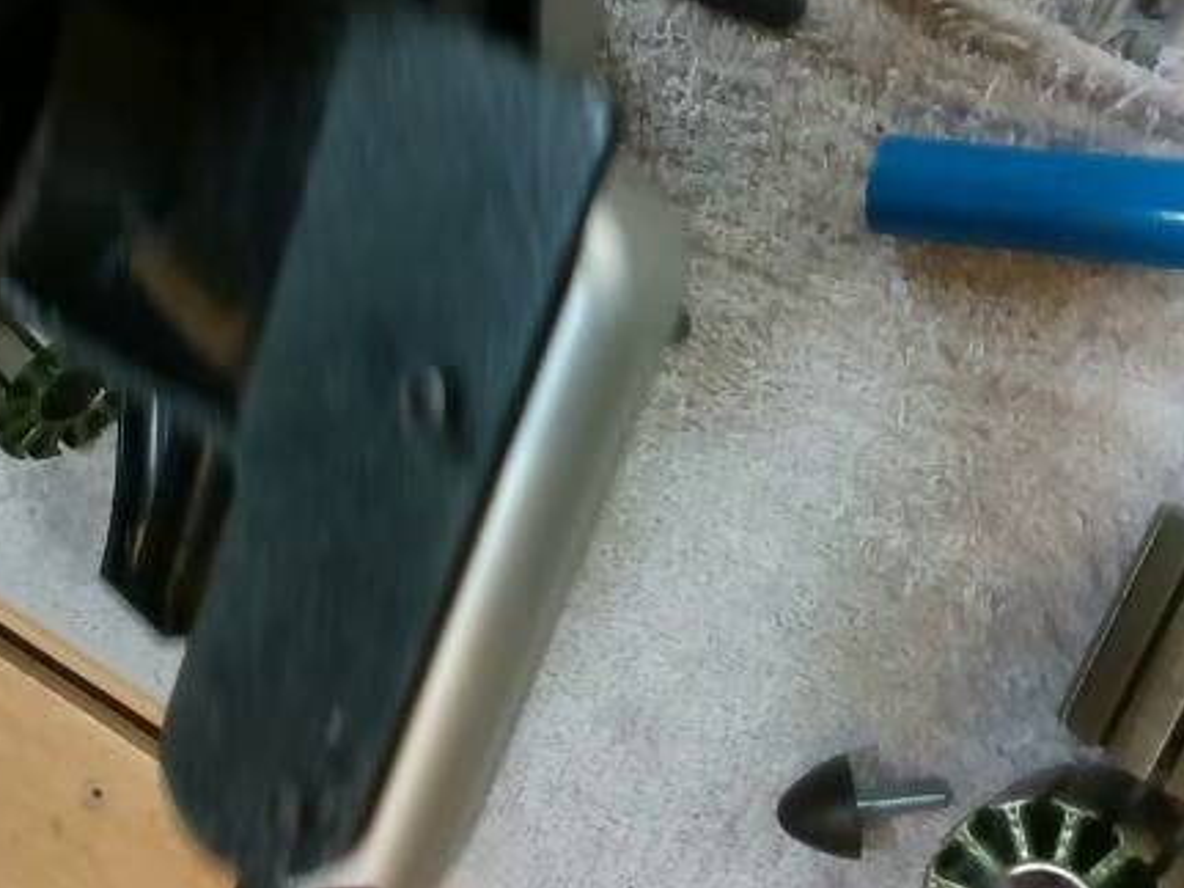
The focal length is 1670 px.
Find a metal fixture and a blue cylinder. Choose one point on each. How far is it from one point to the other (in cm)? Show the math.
Metal fixture: at (1086, 834), depth ≈ 26.8 cm
Blue cylinder: at (1050, 202), depth ≈ 29.2 cm
Gap across the image ≈ 10.6 cm
Depth gap = 29.2 − 26.8 = 2.4 cm
Total distance = √(gap across the image² + depth gap²) = √(10.6² + 2.4²) = 10.9 cm
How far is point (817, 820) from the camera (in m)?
0.310
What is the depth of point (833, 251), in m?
0.324
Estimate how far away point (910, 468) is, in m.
0.318
